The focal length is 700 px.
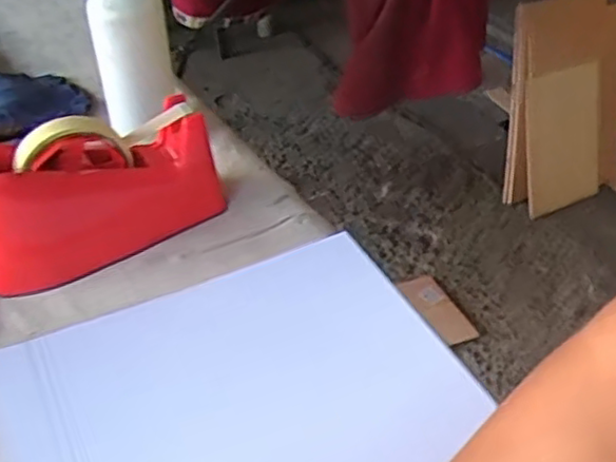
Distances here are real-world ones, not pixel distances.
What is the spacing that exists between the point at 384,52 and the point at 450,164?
78.0 centimetres

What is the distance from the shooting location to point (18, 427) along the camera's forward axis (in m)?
0.477

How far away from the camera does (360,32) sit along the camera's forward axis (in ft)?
4.221

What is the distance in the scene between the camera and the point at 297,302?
55.3 cm

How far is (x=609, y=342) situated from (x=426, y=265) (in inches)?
54.81

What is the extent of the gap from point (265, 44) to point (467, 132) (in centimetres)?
92.1

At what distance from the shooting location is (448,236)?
1.792 meters

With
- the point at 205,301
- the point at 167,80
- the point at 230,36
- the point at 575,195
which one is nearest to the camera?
the point at 205,301

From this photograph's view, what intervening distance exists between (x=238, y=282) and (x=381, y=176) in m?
1.462

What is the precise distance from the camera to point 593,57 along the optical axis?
5.994ft

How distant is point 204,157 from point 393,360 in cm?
24.0

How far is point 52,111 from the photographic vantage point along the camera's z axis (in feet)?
2.429

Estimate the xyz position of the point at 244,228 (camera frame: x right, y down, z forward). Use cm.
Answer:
(-5.7, -0.2, 63.2)

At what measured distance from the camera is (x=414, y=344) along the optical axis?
525mm

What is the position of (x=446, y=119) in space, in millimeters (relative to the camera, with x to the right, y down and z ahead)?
(443, -356, 2245)

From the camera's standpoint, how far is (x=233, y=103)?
2326mm

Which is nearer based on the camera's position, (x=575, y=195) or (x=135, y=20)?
(x=135, y=20)

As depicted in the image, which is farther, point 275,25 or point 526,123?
point 275,25

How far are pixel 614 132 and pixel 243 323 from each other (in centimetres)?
170.7

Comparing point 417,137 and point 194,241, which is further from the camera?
point 417,137

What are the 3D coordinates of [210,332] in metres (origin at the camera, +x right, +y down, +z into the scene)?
(-0.074, 0.078, 0.537)

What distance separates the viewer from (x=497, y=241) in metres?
1.778

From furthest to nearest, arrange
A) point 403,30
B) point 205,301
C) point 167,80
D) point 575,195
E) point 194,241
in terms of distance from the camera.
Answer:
point 575,195, point 403,30, point 167,80, point 194,241, point 205,301
